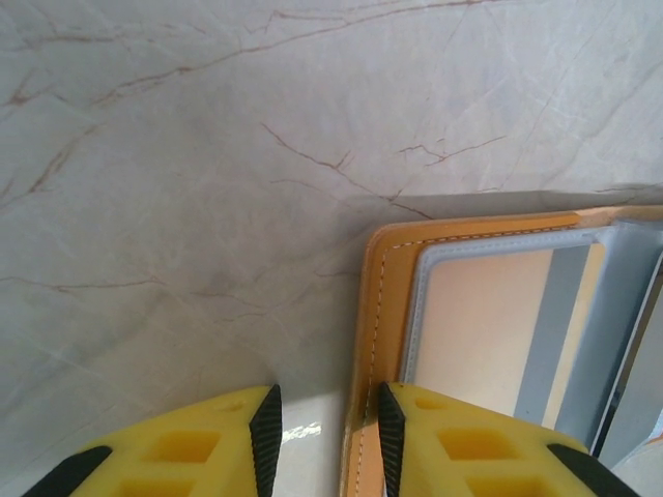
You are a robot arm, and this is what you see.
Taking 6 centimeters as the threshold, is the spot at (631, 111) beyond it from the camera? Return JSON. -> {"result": true}
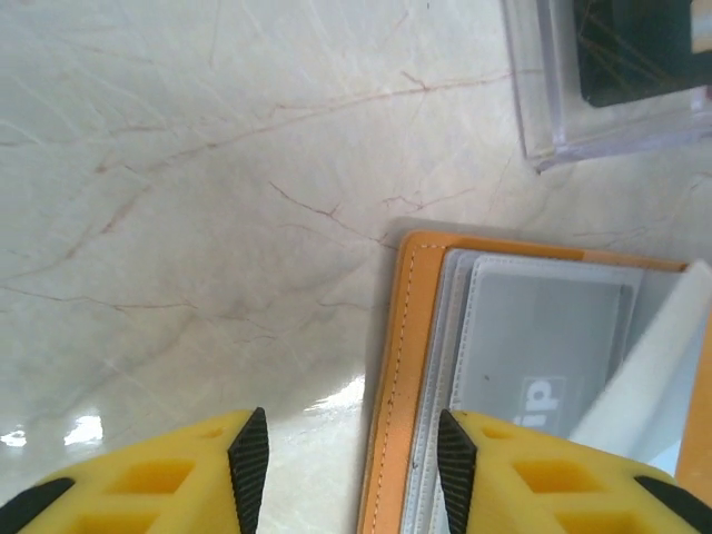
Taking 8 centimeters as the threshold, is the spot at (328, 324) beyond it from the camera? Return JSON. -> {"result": true}
